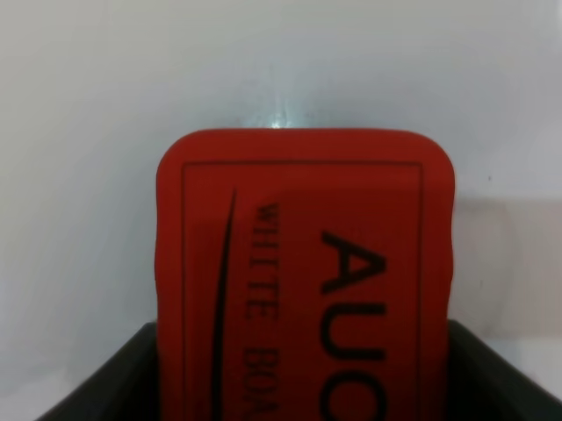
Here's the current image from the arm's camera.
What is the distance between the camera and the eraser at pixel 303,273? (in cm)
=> 9.0 centimetres.
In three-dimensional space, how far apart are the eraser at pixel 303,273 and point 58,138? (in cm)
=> 6.7 centimetres.
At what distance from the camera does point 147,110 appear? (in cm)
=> 11.9 centimetres.
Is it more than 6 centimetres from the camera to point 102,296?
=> Yep.
